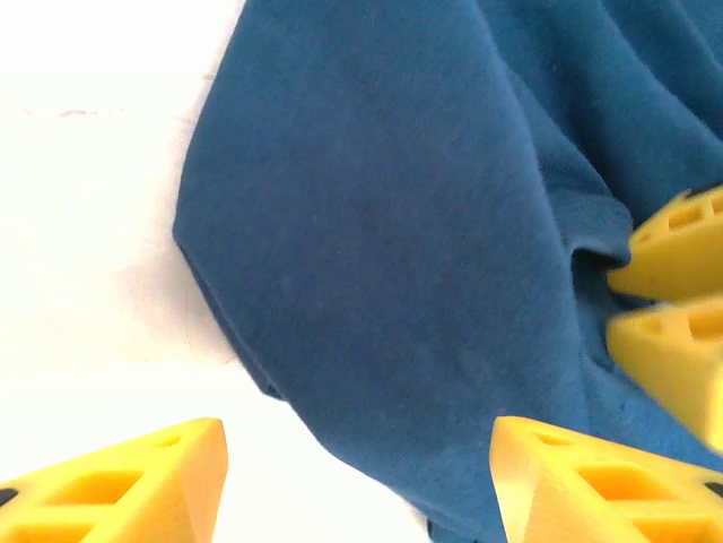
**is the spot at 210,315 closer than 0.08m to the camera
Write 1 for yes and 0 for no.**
0

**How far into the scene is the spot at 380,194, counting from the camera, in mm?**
134mm.

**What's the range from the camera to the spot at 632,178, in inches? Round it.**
7in.

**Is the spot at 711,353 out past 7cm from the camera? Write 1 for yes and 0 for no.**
1

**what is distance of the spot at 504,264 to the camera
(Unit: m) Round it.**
0.12m.

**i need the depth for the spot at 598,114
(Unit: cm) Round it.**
18cm.

